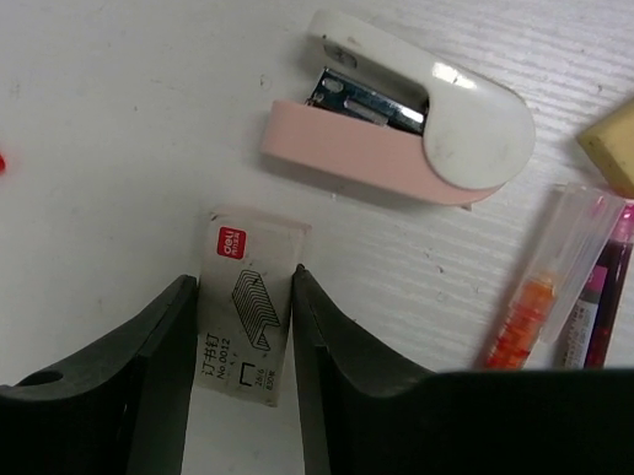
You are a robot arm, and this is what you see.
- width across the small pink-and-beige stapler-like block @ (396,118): 0.035m.
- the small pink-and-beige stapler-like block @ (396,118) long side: 0.054m.
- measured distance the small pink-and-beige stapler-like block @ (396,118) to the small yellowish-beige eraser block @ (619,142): 0.059m.
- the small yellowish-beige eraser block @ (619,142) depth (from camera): 0.126m.
